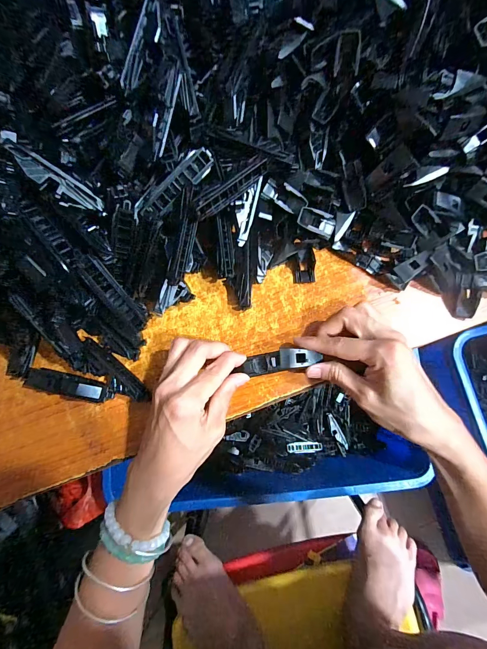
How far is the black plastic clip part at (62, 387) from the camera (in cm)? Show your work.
Opposite edges: (25, 376), (111, 395)
Actual size ≈ 8.2 cm
Size in pixels = √((111 - 25)² + (395 - 376)²) = 88 px
Focal length ≈ 310 px
Depth = focal length × actual size / size in pixels = 310 × 8.2 / 88 = 28.9 cm
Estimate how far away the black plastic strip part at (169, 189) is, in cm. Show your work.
Opposite edges: (136, 221), (210, 152)
Actual size ≈ 8.4 cm
Size in pixels = √((210 - 136)² + (221 - 152)²) = 101 px
Depth = focal length × actual size / size in pixels = 310 × 8.4 / 101 = 25.8 cm
